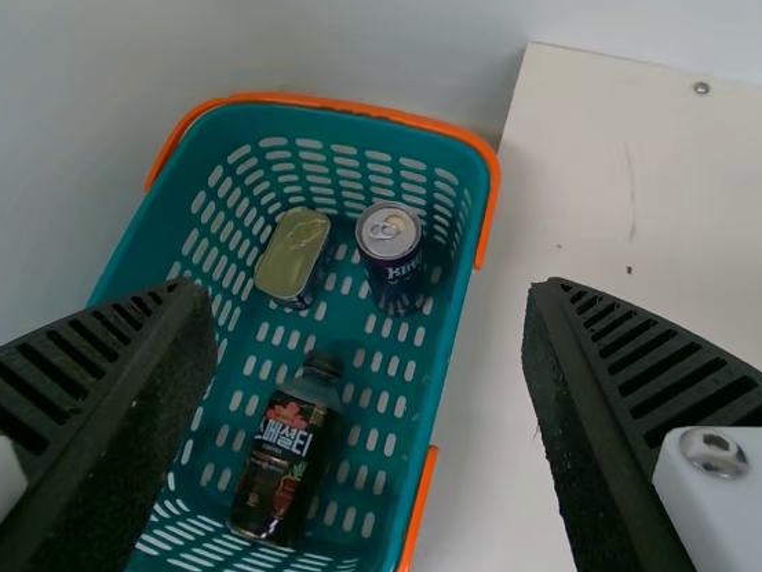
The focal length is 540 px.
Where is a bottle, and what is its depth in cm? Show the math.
Location: (299, 430)
Edge pixels: (256, 433), (328, 462)
Size in the image = √((328 − 256)² + (462 − 433)²) = 78 px
True size ≈ 7.0 cm
Distance from the camera = focal length × true size / size in the image = 540 × 7.0 / 78 = 48.5 cm
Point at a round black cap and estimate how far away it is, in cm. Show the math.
Location: (320, 361)
Edge pixels: (307, 356), (342, 369)
Size in the image = √((342 − 307)² + (369 − 356)²) = 37 px
True size ≈ 3.5 cm
Distance from the camera = focal length × true size / size in the image = 540 × 3.5 / 37 = 51.1 cm
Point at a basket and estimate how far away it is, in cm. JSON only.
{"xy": [250, 156], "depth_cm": 52.3}
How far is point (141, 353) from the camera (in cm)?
9.1
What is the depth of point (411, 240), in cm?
44.7
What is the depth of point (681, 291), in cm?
42.7
